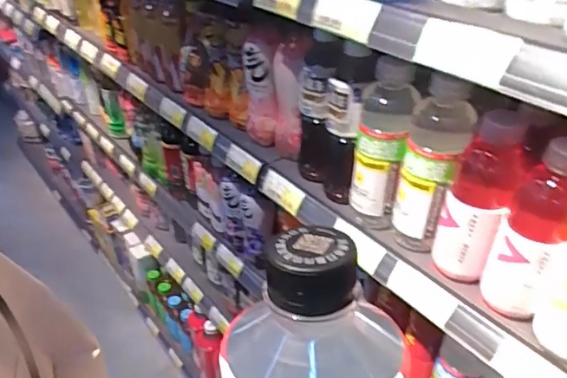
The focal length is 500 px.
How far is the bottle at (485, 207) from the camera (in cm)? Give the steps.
Endpoints: (513, 110), (445, 277)
Actual span ≈ 19.1 cm
Span in pixels = √((513 - 445)² + (277 - 110)²) = 180 px
Depth = focal length · actual span / span in pixels = 500 · 19.1 / 180 = 53.1 cm
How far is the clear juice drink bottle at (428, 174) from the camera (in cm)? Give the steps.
Endpoints: (461, 80), (400, 245)
Actual span ≈ 20.2 cm
Span in pixels = √((461 - 400)² + (245 - 80)²) = 176 px
Depth = focal length · actual span / span in pixels = 500 · 20.2 / 176 = 57.4 cm
